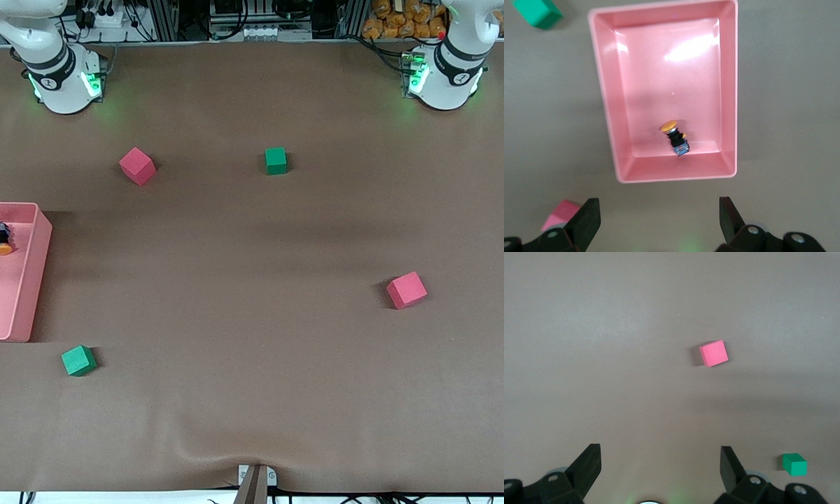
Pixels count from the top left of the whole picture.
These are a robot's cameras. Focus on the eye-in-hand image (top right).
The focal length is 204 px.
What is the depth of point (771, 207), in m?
0.537
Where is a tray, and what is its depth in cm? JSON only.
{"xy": [730, 95], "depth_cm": 38.8}
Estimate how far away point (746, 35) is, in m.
0.416
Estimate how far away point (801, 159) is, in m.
0.493
